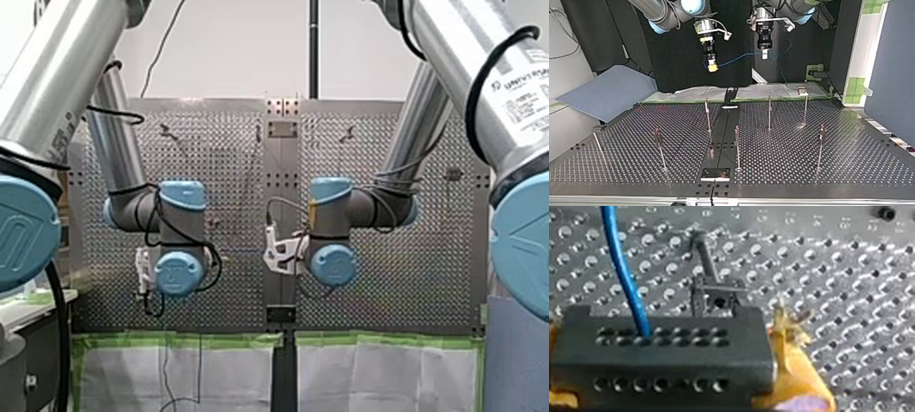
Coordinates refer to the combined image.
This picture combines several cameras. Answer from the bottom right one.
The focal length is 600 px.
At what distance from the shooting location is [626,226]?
42.9 cm

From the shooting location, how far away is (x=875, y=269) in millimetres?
466

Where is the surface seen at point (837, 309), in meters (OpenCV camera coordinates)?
(0.079, 0.001, 0.475)

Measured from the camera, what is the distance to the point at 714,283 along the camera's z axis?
0.34m

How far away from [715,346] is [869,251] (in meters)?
0.36

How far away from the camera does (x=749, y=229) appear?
0.44 meters

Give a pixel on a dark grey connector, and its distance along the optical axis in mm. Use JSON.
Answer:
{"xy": [659, 338], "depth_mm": 118}

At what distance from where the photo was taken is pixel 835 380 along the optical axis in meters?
0.50

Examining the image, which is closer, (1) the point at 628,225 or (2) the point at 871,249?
(1) the point at 628,225

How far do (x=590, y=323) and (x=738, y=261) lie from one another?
33.3cm

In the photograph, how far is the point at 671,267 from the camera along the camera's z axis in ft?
1.47

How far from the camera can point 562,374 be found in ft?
0.37

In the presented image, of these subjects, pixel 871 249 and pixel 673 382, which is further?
pixel 871 249

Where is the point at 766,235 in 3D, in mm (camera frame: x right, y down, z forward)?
(25, -54, 446)

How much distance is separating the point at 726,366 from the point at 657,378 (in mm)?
13

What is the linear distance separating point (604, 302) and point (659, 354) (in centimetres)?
34.7

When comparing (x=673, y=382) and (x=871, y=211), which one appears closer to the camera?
(x=673, y=382)

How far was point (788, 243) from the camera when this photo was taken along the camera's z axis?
0.45 m
